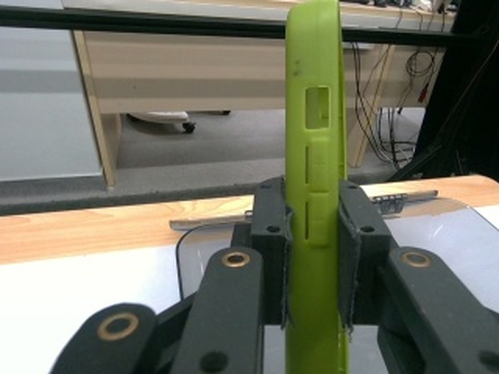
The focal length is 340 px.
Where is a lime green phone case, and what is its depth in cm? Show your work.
Position in the image: (315, 167)
Endpoints: (286, 187), (337, 187)
Size in the image = 337 - 286 = 51 px
Physical size: about 1.4 cm
Distance = focal length * physical size / size in the image = 340 * 1.4 / 51 = 9.3 cm
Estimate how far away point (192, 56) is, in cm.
124.0
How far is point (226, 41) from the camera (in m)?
1.233
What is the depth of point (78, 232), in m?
0.365
